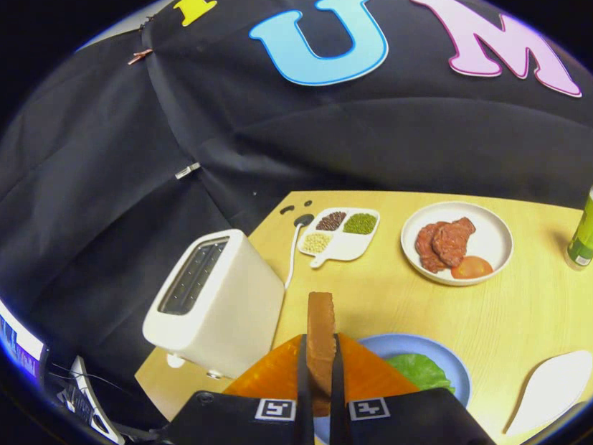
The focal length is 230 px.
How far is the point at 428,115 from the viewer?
400 millimetres

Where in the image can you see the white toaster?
[217,301]

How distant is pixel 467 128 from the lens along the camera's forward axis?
1.195ft

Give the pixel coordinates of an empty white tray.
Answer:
[550, 390]

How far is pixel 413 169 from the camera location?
51.6cm

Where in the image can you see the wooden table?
(539, 314)

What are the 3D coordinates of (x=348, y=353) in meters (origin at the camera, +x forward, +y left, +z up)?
(0.103, -0.025, -0.078)

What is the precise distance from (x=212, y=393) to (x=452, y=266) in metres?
0.370

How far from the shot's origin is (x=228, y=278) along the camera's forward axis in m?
0.272

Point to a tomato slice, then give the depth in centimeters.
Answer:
(472, 267), 28.5 centimeters

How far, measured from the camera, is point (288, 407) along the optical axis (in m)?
0.055

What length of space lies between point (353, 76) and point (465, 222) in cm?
42.4

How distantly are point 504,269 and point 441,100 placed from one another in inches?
15.61

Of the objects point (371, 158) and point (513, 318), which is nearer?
point (513, 318)

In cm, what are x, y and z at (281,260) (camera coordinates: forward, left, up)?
(49.5, 3.3, -9.3)

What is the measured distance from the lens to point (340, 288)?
1.227ft

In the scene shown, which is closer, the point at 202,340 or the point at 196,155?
the point at 202,340

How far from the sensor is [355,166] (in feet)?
1.992

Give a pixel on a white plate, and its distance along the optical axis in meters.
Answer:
(490, 240), 0.309 meters

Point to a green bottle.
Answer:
(592, 225)

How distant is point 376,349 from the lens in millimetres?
240

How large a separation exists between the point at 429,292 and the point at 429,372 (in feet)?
0.485

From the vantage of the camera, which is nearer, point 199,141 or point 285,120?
point 285,120
